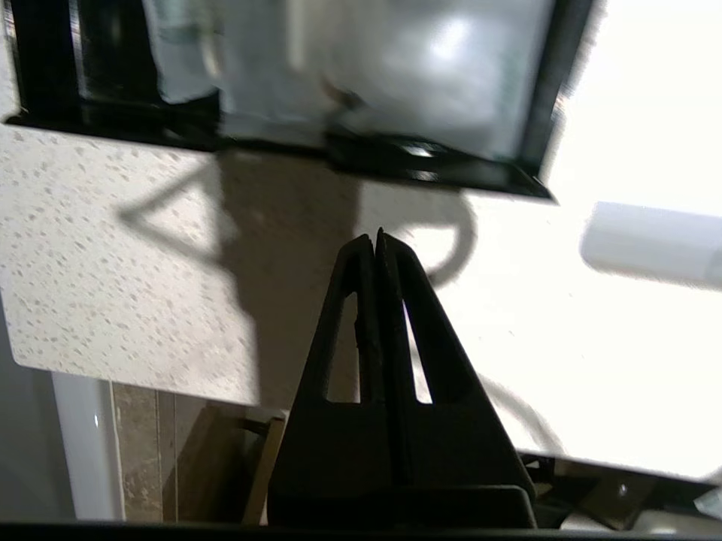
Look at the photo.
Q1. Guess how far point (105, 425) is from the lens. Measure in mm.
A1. Point (105, 425) sits about 635 millimeters away.

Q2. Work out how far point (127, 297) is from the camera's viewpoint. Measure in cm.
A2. 27.5 centimeters, roughly.

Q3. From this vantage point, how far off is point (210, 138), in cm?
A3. Its depth is about 20.3 centimeters.

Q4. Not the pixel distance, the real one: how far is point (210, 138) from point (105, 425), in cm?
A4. Somewhere around 57.7 centimeters.

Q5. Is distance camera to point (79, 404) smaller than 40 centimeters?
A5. no

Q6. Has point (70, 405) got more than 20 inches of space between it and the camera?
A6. yes

